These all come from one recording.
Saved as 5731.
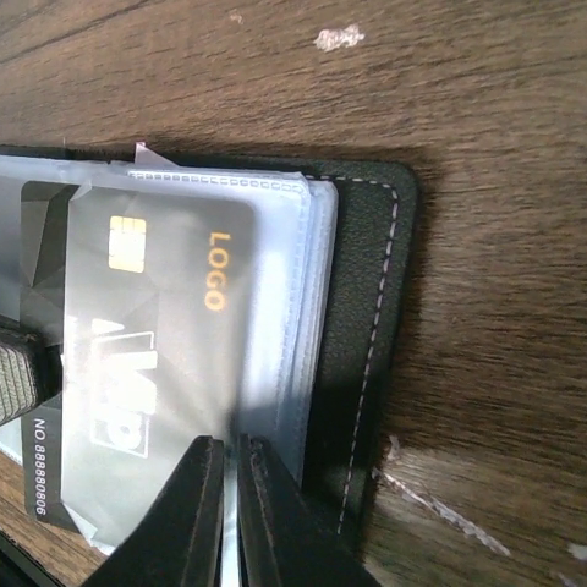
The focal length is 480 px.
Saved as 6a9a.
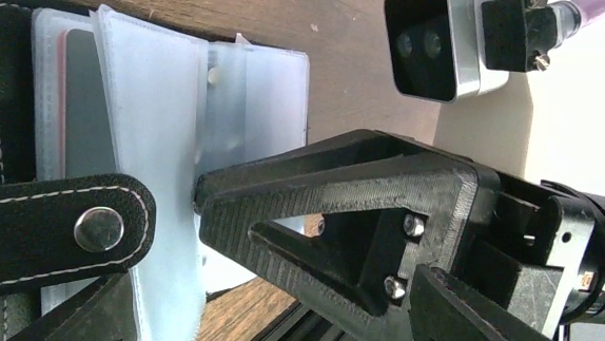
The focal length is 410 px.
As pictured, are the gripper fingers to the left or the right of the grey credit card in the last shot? Right.
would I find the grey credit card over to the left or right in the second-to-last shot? Left.
